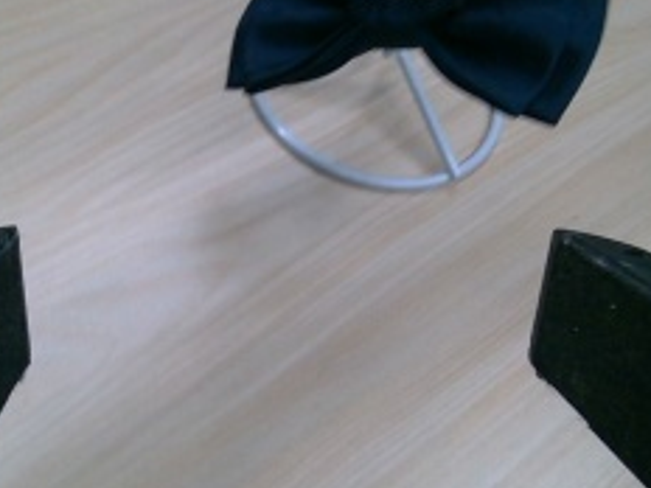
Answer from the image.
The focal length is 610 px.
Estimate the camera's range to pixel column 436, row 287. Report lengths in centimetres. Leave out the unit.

28.1

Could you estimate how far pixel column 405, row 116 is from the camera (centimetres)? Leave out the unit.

32.5

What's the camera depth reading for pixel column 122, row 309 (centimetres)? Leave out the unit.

23.7

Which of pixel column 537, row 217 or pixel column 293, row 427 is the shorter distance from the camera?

pixel column 293, row 427

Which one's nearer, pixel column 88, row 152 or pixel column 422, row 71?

pixel column 88, row 152

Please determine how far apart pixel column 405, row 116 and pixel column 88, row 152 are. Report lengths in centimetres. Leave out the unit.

16.1

